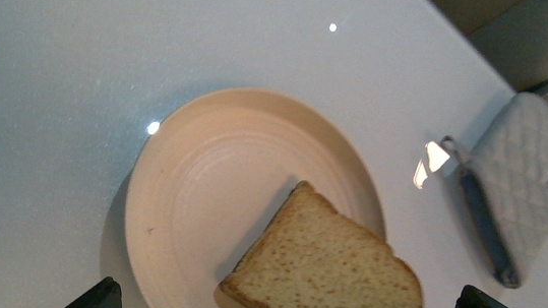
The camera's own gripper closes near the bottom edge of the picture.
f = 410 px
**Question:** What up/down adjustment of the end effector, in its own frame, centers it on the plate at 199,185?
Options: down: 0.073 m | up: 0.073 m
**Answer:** down: 0.073 m

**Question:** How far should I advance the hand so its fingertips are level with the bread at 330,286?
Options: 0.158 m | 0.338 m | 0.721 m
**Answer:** 0.158 m

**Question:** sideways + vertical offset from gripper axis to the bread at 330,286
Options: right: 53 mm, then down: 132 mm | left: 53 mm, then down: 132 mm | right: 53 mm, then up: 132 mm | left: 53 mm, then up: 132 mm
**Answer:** right: 53 mm, then down: 132 mm

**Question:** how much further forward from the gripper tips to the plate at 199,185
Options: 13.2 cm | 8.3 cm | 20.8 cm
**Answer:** 20.8 cm

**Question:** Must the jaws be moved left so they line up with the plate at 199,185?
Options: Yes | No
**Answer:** Yes

